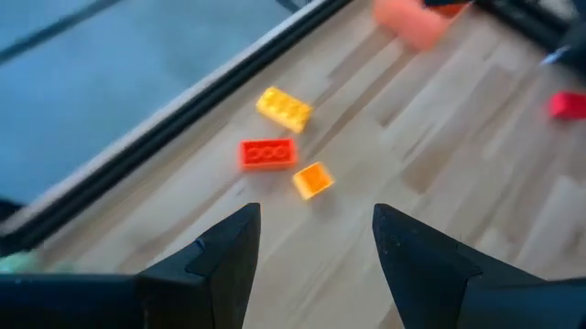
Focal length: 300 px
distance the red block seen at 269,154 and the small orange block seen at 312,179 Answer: roughly 6.0 cm
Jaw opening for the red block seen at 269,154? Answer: roughly 3.6 cm
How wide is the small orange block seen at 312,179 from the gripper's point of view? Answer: roughly 4.0 cm
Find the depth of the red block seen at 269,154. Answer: roughly 35.9 cm
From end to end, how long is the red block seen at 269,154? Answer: roughly 6.6 cm
